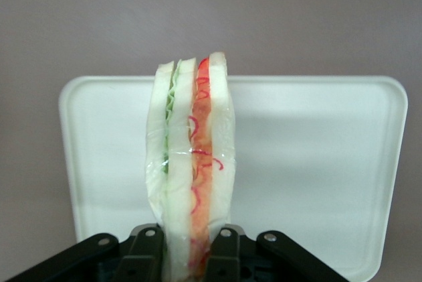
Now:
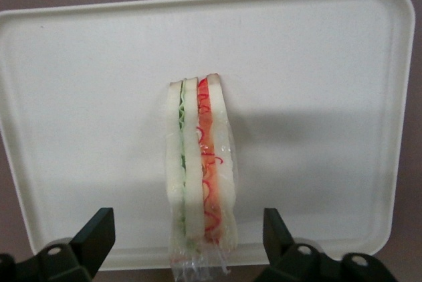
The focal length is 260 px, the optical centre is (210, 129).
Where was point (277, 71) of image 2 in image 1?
[299, 135]
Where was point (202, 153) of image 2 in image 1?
moved
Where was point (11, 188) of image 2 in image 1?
[69, 215]
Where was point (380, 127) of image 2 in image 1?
[377, 182]
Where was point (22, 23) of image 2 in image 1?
[97, 85]
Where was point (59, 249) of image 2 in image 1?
on the gripper
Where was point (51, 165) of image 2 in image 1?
[106, 198]
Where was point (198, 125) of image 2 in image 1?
moved
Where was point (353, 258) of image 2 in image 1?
on the gripper
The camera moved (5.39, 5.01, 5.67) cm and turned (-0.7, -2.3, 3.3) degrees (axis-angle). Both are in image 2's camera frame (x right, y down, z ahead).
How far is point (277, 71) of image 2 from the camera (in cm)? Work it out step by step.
Match in image 1: (299, 135)
Lens distortion: small
With the camera's turn undone = (299, 135) rotated by (0.7, 2.3, -3.3) degrees = (311, 126)
Parallax in y = 126 - 71 = 55 px
Pixels from centre = 126 - 129 = -3 px
Depth = (focal length * move down - pixels from centre * move ahead) / parallax = (260 * 5.01 - (-3) * 5.67) / 55 = (1302.6 - (-17.01)) / 55 = 1319.61 / 55 = 24.0 cm
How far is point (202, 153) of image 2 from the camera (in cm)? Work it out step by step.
Match in image 1: it moved, so can't triangulate
Depth: about 19.1 cm
